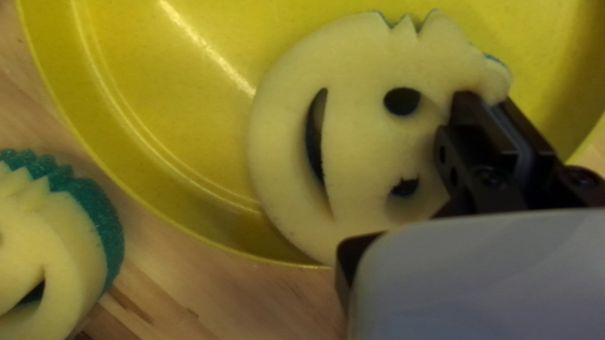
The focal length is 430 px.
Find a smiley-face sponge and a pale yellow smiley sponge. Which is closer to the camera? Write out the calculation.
Smiley-face sponge: at (20, 245), depth ≈ 19.4 cm
Pale yellow smiley sponge: at (352, 101), depth ≈ 16.4 cm
Compare the depths: 16.4 < 19.4
Closer: pale yellow smiley sponge
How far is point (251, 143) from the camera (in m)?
0.179
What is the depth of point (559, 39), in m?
0.184
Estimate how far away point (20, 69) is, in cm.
21.5
